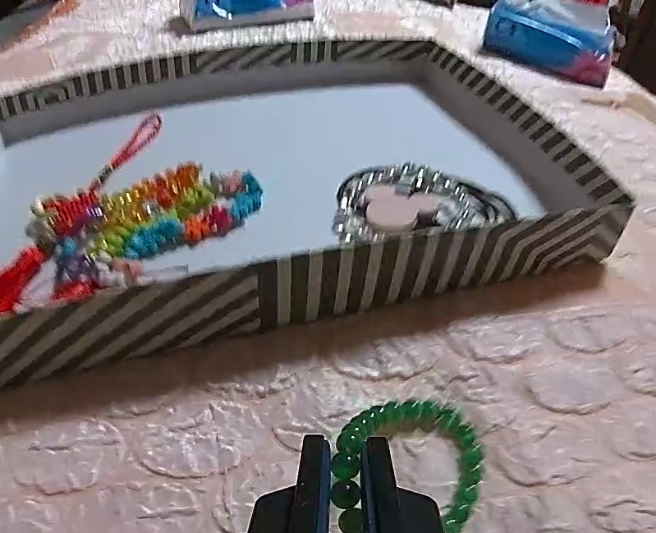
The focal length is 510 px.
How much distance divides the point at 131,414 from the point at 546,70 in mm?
488

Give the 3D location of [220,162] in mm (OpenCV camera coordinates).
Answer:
(-60, -59, 276)

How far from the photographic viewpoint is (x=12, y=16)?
67.8cm

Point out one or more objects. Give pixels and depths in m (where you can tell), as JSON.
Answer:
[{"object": "pink charm", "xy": [403, 201], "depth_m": 0.241}, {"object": "striped tray", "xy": [265, 298], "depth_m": 0.176}, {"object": "green bead bracelet", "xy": [429, 446]}]

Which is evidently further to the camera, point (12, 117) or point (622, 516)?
point (12, 117)

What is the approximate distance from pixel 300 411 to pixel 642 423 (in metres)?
0.135

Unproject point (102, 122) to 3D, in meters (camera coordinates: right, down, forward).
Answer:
(-0.154, -0.102, 0.315)

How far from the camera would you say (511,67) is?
0.448 meters

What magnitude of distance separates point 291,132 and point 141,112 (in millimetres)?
111

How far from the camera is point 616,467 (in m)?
0.151

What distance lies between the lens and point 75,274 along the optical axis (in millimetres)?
200

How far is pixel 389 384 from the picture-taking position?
17.6 cm

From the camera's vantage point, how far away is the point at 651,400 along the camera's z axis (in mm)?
174

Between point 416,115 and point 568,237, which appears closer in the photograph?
point 568,237

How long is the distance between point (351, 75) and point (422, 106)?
6.0cm

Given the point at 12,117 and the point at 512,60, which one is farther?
the point at 512,60

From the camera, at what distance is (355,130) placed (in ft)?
1.020

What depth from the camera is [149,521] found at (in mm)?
133
